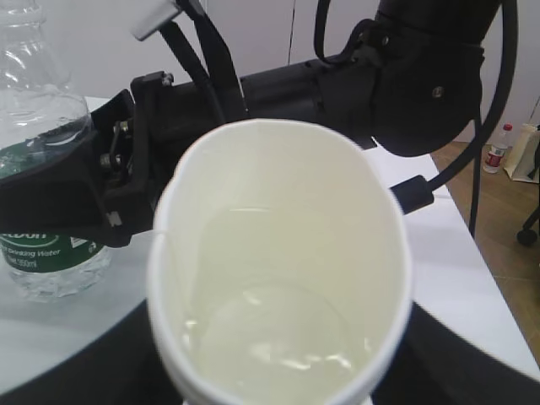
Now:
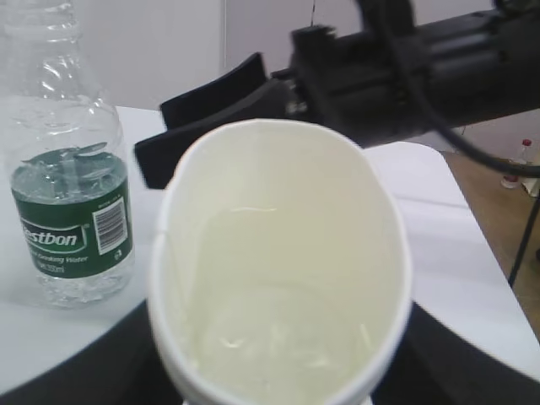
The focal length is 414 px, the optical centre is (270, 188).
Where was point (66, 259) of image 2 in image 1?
[37, 253]
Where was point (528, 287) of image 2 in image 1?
[509, 269]
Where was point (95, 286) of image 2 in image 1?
[70, 280]
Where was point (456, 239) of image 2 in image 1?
[437, 224]
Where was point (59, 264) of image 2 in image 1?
[31, 258]
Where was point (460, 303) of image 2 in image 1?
[439, 288]
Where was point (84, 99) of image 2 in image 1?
[51, 88]
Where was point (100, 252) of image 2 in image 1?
[73, 245]
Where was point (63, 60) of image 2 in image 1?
[26, 46]
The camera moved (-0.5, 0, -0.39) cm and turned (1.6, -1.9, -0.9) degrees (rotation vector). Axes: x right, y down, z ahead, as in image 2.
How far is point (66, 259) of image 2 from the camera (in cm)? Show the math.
Match in image 1: (37, 253)
Lens distortion: small
Without the rotation = (37, 253) rotated by (-1.6, 1.9, 0.9) degrees = (53, 260)
Parallax in x = 53 − 66 = -13 px
Pixels from centre = 53 − 270 = -217 px
Depth = (focal length × move right − pixels from centre × move ahead) ÷ parallax = (414 × (-0.5) − (-217) × (-0.39)) ÷ (-13) = (-207 − 84.63) ÷ (-13) = -291.63 ÷ (-13) = 22.4 cm
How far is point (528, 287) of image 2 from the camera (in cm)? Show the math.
Match in image 1: (509, 269)
Lens distortion: small
Without the rotation = (509, 269) rotated by (-1.6, 1.9, 0.9) degrees = (528, 287)
Parallax in x = 528 − 528 = 0 px, too small to triangulate
Depth ≈ 141.1 cm
